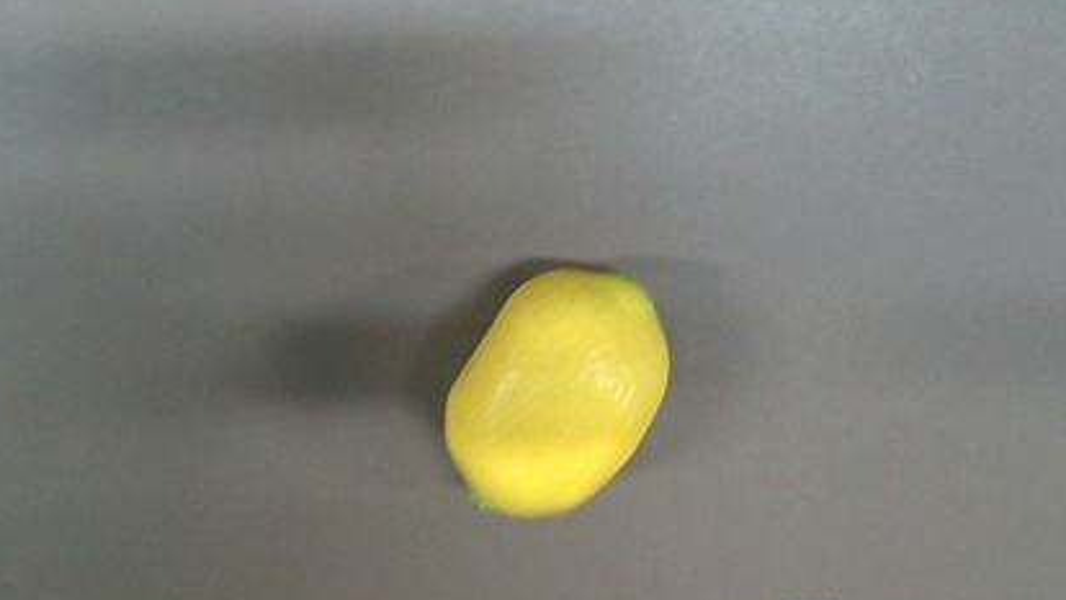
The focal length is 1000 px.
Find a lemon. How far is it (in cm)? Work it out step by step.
Position in the image: (557, 397)
Endpoints: (488, 505), (631, 282)
Apparent span = √((631 − 488)² + (505 − 282)²) = 265 px
True span ≈ 8.2 cm
Distance = focal length × true span ÷ apparent span = 1000 × 8.2 ÷ 265 = 30.9 cm
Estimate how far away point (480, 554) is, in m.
0.36
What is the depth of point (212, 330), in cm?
34.4
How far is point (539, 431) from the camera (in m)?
0.29
